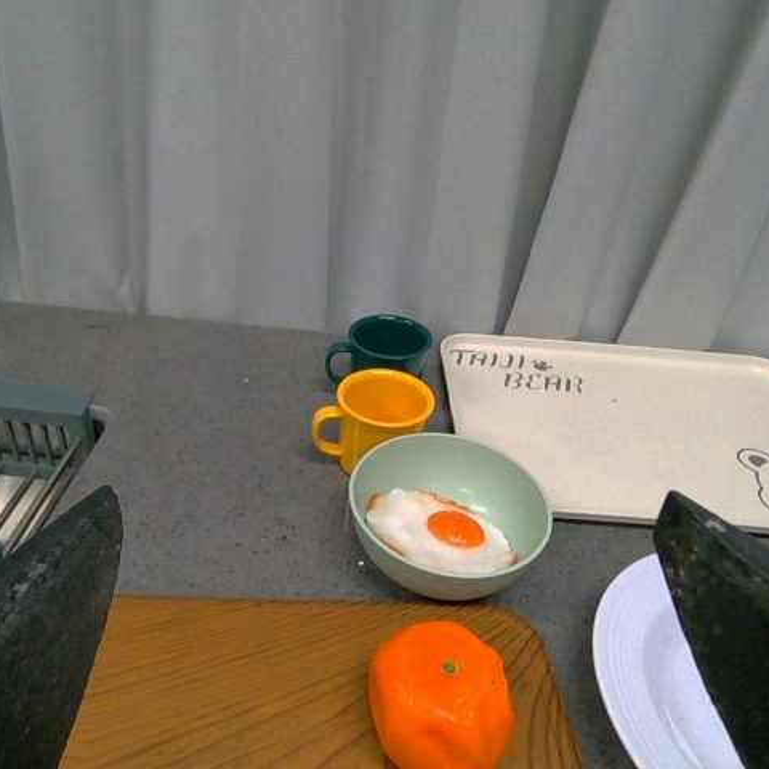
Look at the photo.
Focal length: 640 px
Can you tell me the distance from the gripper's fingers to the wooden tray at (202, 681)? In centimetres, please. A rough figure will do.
30

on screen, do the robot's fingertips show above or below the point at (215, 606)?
above

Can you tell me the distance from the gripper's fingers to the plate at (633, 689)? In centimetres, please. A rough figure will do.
33

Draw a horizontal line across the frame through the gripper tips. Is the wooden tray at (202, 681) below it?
yes

